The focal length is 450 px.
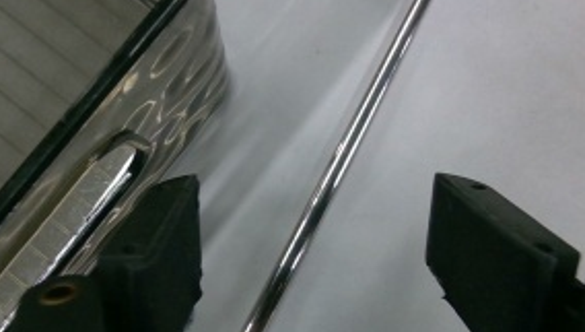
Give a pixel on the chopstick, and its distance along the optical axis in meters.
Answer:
(328, 180), 0.141 meters

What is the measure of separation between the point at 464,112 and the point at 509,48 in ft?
0.086

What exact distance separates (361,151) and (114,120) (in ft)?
0.282

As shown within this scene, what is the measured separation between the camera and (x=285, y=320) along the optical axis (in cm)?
13.6

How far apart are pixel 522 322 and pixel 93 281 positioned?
0.217 ft

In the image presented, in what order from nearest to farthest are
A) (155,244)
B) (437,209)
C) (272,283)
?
(155,244) → (437,209) → (272,283)

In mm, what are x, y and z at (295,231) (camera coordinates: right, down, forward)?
(1, 21, 139)

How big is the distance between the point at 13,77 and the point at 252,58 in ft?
0.245

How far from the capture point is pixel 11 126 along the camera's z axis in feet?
0.444

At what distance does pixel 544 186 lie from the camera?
0.474ft

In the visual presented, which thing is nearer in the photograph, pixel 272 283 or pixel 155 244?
pixel 155 244

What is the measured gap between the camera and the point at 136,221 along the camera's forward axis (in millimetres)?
77

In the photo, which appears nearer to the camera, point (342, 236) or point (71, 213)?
point (71, 213)

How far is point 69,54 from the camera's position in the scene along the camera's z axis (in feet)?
0.454

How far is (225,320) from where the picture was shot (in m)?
0.135

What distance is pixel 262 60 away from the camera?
14.3 cm

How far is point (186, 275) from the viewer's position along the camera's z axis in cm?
8.5

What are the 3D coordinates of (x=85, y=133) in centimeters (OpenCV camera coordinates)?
(-3.1, -0.5, 6.7)
